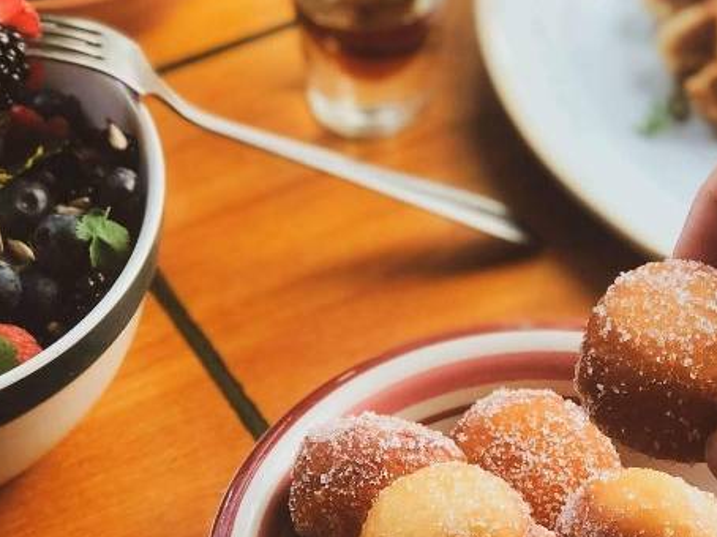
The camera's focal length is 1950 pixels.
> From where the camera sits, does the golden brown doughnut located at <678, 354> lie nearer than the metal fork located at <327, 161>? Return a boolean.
true
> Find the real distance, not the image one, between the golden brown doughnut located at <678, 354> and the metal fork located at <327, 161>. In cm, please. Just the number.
18.5
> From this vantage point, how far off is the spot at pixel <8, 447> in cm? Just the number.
46.8
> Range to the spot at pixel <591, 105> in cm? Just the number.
61.7
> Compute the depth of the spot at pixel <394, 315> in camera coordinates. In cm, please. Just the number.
54.9
